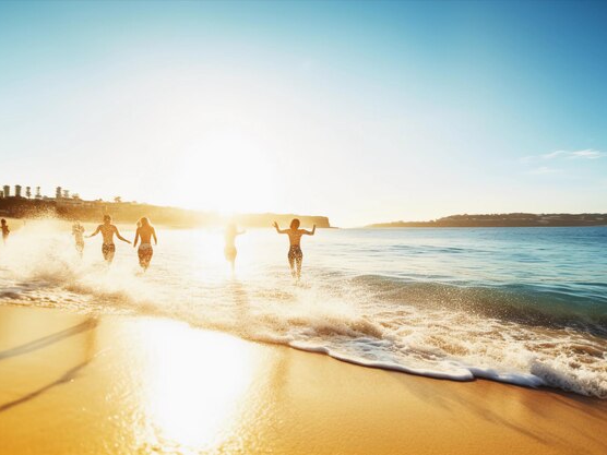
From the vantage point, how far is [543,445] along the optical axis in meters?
3.44

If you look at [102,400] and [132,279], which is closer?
[102,400]

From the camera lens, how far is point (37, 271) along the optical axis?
12182 mm

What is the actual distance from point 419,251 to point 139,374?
2986 centimetres

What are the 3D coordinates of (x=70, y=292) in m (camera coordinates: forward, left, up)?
(9.67, 6.40, -1.81)

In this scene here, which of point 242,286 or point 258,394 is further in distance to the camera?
point 242,286

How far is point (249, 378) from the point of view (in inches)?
181

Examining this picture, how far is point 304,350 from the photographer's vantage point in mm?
5940

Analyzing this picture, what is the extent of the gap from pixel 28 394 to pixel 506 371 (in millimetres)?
6203

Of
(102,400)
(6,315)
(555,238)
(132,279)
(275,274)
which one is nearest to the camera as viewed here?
(102,400)

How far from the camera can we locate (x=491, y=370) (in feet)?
17.5

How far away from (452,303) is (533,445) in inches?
299

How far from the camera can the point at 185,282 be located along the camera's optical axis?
12.6 m

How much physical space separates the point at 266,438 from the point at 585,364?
5.76 m

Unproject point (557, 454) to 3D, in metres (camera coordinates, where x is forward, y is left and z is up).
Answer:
(3.31, -2.39, -2.14)

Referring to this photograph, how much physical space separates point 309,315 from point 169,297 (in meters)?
4.22

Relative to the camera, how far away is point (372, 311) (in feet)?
30.5

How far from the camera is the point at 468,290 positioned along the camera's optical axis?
41.0 feet

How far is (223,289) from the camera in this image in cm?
1143

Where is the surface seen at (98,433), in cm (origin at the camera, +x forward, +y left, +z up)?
(312, 181, -183)

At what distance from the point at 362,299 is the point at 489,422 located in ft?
23.3

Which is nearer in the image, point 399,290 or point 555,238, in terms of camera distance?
point 399,290

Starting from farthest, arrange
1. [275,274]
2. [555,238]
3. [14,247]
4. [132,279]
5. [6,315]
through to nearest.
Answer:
1. [555,238]
2. [14,247]
3. [275,274]
4. [132,279]
5. [6,315]
